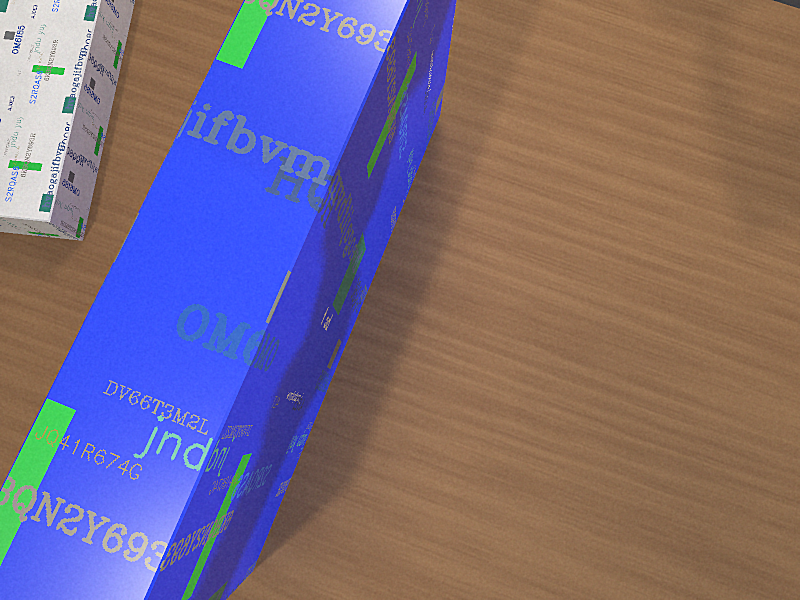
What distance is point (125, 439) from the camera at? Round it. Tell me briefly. Approximately 7 inches.
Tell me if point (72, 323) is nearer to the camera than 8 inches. No
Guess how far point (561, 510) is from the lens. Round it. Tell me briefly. 14 inches from the camera.
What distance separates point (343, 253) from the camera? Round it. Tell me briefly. 10 inches from the camera.
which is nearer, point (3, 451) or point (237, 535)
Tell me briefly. Should be point (237, 535).
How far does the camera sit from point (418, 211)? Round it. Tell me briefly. Roughly 16 inches.
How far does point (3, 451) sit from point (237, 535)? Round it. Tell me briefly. Approximately 8 inches.
